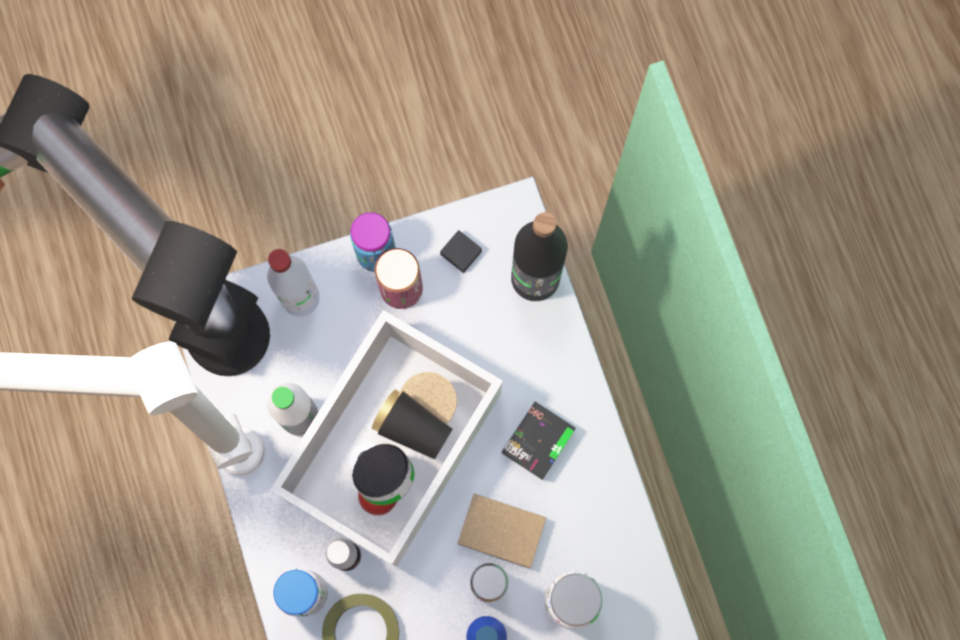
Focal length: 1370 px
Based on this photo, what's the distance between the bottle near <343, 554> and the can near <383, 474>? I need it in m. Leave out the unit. 0.13
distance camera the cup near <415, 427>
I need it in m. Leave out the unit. 1.92
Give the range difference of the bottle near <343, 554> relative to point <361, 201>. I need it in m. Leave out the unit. -0.95
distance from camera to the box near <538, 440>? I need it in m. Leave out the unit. 2.03
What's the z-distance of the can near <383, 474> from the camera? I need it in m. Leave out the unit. 1.94
